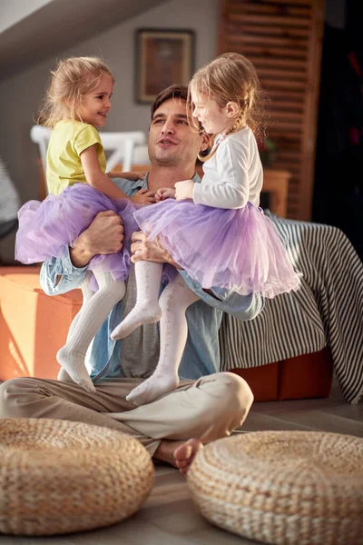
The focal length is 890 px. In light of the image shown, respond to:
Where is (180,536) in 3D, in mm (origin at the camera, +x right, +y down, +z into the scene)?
(-3, 518, 1754)

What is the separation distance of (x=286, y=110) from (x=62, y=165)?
3984mm

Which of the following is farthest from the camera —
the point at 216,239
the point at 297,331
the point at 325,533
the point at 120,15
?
the point at 120,15

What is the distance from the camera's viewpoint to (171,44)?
5.95m

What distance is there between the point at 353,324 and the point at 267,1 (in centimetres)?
336

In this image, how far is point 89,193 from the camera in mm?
2273

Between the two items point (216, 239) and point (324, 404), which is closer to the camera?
point (216, 239)

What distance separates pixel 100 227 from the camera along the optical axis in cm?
225

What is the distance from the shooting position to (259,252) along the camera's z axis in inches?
83.1

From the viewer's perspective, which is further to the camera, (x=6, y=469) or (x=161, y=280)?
(x=161, y=280)

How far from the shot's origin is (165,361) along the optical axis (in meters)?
2.16

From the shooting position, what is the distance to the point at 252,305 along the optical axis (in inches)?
89.6

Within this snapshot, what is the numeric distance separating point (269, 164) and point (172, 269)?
3.76 meters

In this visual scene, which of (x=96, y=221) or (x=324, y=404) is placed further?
(x=324, y=404)

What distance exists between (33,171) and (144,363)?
3692 mm

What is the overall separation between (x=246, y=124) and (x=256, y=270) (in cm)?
35

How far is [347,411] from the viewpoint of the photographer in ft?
10.1

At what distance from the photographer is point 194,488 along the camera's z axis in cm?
179

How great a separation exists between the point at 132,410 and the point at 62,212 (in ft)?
1.77

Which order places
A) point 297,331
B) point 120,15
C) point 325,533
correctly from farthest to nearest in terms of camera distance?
point 120,15, point 297,331, point 325,533

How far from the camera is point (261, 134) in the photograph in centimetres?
228

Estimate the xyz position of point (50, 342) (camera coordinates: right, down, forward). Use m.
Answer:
(-0.42, 0.23, 2.87)

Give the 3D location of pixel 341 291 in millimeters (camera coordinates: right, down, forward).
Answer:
(582, 68, 3240)
